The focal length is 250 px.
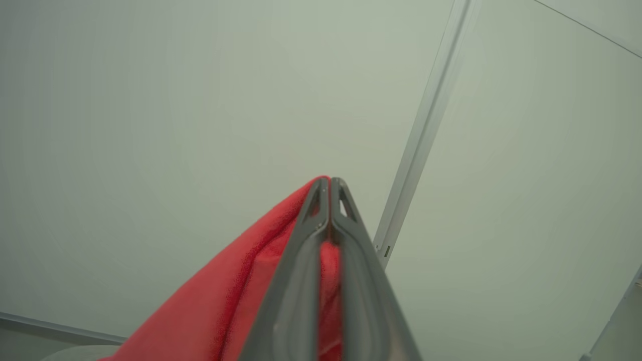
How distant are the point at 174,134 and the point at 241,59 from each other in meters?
0.241

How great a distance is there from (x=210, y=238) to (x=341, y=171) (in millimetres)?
387

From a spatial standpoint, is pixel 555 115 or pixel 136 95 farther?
pixel 555 115

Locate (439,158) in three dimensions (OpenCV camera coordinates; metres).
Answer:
(0.316, -0.038, 0.650)

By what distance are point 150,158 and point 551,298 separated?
125.2cm

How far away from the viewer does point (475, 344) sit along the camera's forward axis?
764 mm

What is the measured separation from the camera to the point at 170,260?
0.641 meters

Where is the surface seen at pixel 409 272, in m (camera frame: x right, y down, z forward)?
(0.258, 0.291, 0.708)

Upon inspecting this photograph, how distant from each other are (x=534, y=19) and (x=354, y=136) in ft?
1.822

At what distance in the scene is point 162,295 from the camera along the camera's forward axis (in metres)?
0.648

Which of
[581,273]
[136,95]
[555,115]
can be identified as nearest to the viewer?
[136,95]

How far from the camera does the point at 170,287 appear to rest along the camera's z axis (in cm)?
64.4

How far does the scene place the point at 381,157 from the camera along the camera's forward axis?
2.076 feet

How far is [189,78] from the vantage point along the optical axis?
566mm

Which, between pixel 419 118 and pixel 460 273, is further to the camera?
pixel 460 273

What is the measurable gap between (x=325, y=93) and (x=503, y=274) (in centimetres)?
75.3

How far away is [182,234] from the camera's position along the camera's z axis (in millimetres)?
632

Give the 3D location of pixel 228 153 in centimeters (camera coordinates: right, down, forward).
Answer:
(-22.8, -4.9, 60.4)

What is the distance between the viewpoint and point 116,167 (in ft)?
1.935

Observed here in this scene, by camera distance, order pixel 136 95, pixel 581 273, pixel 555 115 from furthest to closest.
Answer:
pixel 581 273
pixel 555 115
pixel 136 95

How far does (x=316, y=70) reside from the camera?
585 mm

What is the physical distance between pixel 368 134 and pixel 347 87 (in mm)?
127

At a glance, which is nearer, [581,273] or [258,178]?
[258,178]
